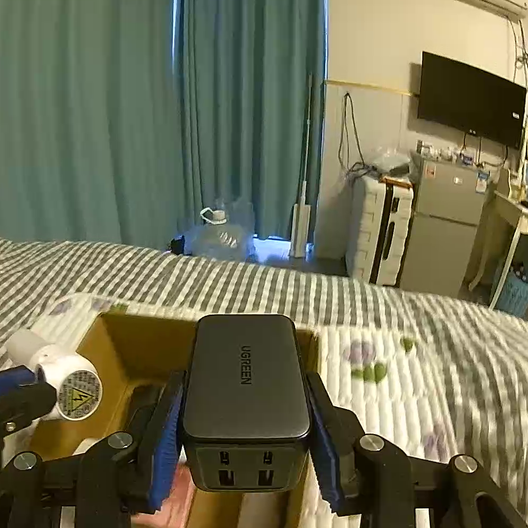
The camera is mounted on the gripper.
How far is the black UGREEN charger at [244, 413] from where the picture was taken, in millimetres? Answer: The camera is 96 millimetres from the black UGREEN charger at [244, 413].
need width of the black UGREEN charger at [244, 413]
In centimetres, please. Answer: Something like 4.0 centimetres.
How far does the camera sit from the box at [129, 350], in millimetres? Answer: 346 millimetres.
